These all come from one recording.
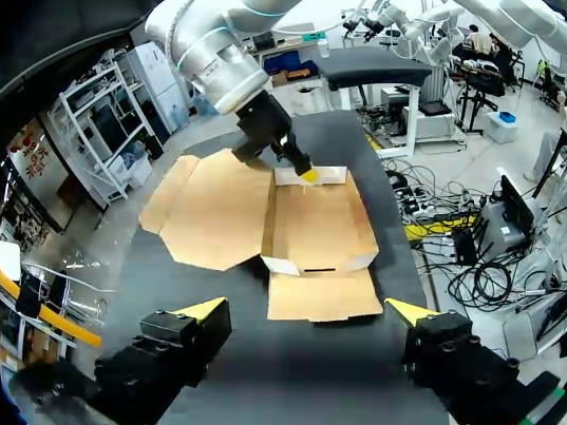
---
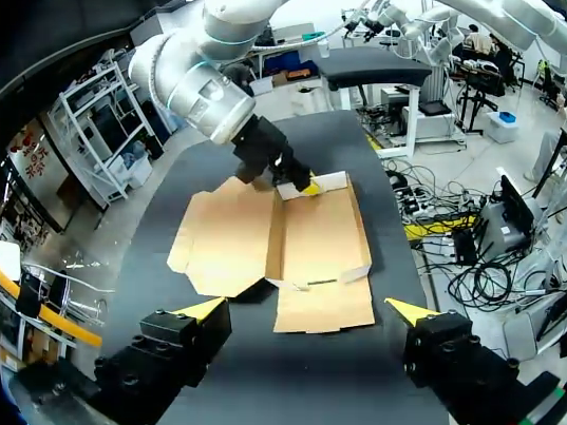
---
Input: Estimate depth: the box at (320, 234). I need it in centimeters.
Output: 37.8
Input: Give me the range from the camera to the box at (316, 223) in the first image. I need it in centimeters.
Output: 36.5
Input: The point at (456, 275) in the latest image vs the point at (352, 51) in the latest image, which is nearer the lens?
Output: point at (456, 275) in the latest image
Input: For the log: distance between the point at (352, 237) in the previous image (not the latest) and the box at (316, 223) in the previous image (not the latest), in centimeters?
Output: 6.5
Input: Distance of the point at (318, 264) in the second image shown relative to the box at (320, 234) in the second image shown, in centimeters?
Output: 5.7
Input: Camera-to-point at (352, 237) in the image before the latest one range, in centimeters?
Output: 33.4
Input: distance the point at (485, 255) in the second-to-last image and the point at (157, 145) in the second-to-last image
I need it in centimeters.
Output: 393.8
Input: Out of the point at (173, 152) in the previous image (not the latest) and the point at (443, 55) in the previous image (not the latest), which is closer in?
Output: point at (443, 55) in the previous image (not the latest)
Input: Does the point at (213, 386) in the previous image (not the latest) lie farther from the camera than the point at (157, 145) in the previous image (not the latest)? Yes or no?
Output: no
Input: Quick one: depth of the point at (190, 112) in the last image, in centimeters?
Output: 29.2
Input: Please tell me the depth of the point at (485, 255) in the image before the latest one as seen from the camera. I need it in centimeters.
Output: 72.7
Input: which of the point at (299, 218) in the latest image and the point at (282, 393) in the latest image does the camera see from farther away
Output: point at (299, 218) in the latest image
